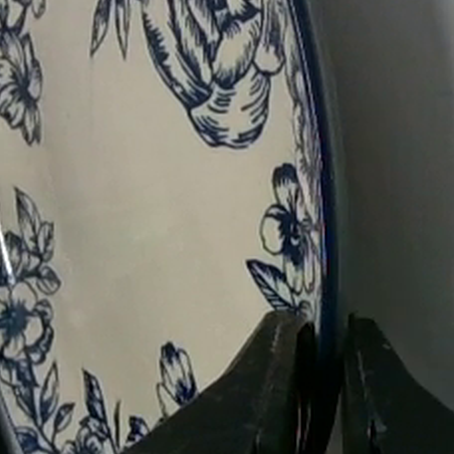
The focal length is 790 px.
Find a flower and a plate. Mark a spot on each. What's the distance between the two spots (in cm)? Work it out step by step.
Flower: pixel (14, 76), depth: about 26.1 cm
Plate: pixel (134, 96), depth: about 20.0 cm
Difference across the image: about 5.7 cm
Depth difference = 26.1 - 20.0 = 6.1 cm
Straight-line distance = sqrt(difference across the image^2 + depth difference^2) = sqrt(5.7^2 + 6.1^2) = 8.3 cm
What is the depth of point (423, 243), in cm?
13.6
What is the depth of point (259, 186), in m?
0.16
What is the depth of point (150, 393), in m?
0.21
